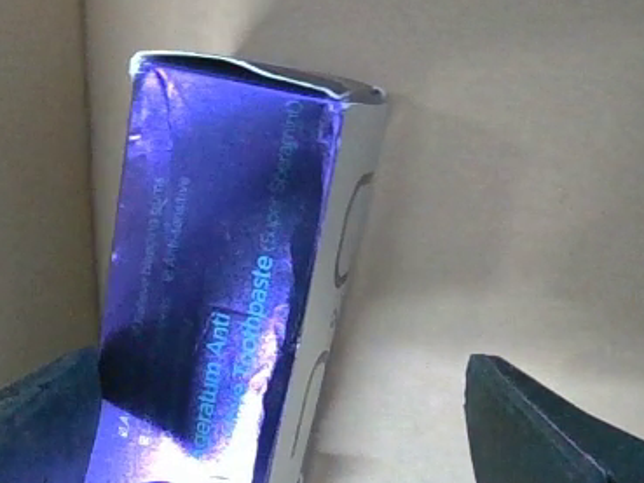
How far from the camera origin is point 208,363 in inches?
5.34

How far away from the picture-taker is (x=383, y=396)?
0.190 m

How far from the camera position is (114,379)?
0.140 m

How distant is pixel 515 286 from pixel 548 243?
0.041ft

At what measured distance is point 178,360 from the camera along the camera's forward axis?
0.137 meters

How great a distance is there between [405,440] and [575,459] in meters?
0.104

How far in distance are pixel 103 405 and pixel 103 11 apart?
0.332 feet

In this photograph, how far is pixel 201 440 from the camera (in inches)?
5.39

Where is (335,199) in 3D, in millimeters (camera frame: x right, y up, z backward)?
(2, 8, -139)

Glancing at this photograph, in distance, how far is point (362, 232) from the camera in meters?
0.176

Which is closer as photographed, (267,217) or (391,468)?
(267,217)

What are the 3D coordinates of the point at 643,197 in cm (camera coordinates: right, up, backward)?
(7.0, 0.9, -16.7)

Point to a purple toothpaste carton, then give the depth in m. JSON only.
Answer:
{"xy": [232, 210], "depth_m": 0.133}

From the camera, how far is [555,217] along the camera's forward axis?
0.172 m

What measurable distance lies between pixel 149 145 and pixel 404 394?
0.092 metres

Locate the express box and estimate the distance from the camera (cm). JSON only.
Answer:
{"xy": [643, 124], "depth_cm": 16.4}

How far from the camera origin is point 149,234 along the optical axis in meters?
0.137

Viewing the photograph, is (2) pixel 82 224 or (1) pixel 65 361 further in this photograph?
(2) pixel 82 224

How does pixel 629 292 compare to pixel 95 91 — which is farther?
pixel 95 91
